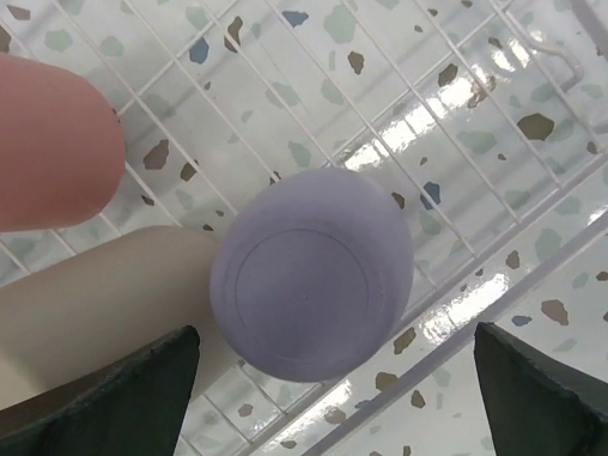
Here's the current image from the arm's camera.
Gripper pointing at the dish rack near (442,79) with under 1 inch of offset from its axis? No
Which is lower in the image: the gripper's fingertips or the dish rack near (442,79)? The gripper's fingertips
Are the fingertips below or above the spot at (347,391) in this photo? Above
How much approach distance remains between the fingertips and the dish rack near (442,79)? 16.9 centimeters
